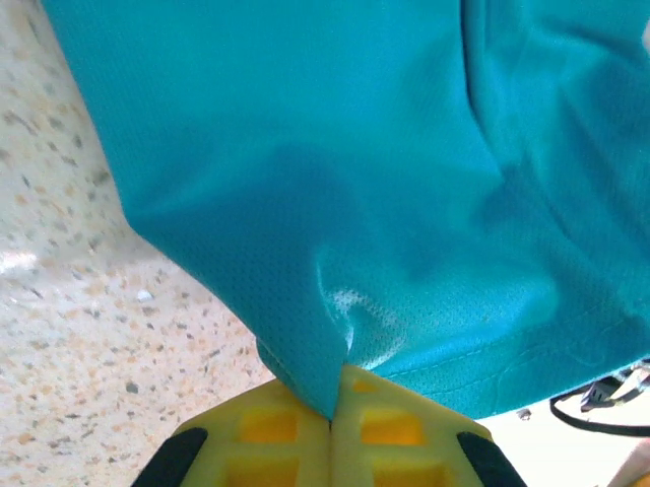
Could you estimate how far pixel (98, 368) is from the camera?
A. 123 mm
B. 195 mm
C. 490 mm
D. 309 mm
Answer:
A
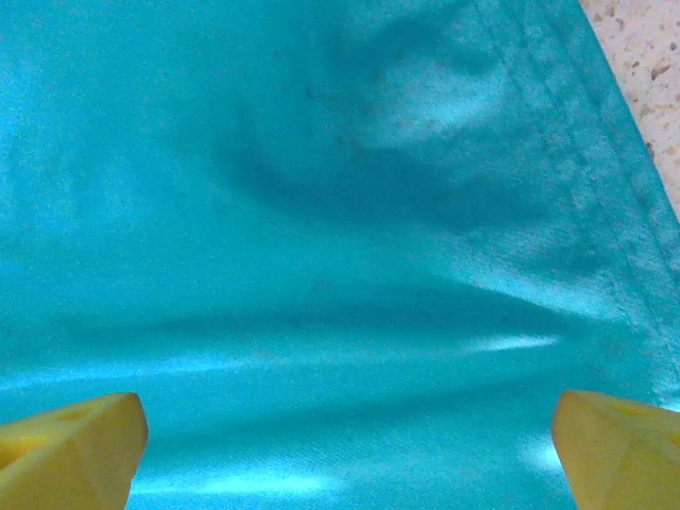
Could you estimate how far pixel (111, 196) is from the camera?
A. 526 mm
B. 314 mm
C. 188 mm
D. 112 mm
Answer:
C
